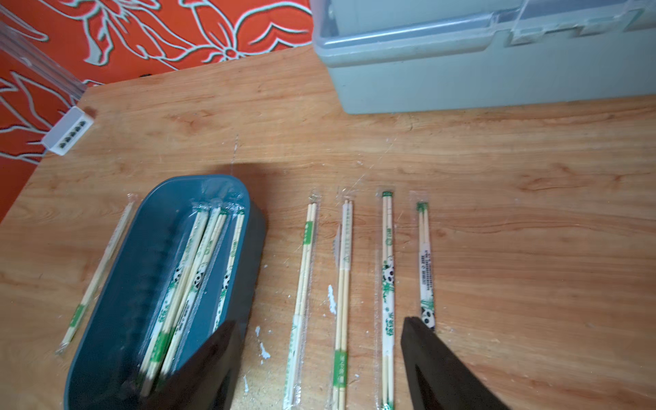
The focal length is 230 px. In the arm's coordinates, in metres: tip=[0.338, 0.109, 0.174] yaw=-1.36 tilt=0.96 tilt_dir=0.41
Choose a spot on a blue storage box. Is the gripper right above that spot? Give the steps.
Blue storage box: at (108, 357)
Where the gripper would land: (364, 327)
Error right in the picture ≈ -0.283 m
Error up in the picture ≈ -0.032 m
Picture right, in the arm's axes = (cos(yaw), sin(yaw)) = (cos(-1.36), sin(-1.36)) = (0.209, -0.978)
Picture up, in the arm's axes = (-sin(yaw), cos(yaw)) = (0.978, 0.209)
Move = error right * picture right + error up * picture up = -0.283 * (0.209, -0.978) + (-0.032) * (0.978, 0.209) = (-0.090, 0.270) m
New position = tip + move = (0.338, 0.109) + (-0.090, 0.270) = (0.248, 0.379) m
Length of the move = sqrt((-0.090)^2 + 0.270^2) = 0.285 m
Lined up (within 0.02 m)? 0.285 >= 0.02, so no
